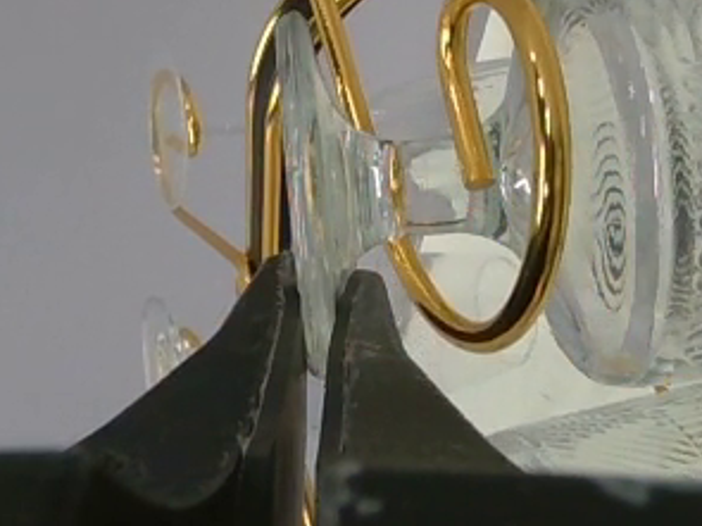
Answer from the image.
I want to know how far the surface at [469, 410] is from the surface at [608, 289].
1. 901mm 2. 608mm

2. 608mm

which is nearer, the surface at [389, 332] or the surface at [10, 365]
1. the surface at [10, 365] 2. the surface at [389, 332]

2. the surface at [389, 332]

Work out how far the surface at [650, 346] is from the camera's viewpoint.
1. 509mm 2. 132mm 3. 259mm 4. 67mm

2. 132mm

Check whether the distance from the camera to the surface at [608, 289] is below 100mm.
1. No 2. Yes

1. No

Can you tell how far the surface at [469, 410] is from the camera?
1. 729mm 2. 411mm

1. 729mm

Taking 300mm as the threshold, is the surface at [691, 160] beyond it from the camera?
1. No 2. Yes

1. No

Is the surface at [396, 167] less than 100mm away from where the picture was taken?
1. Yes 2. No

2. No

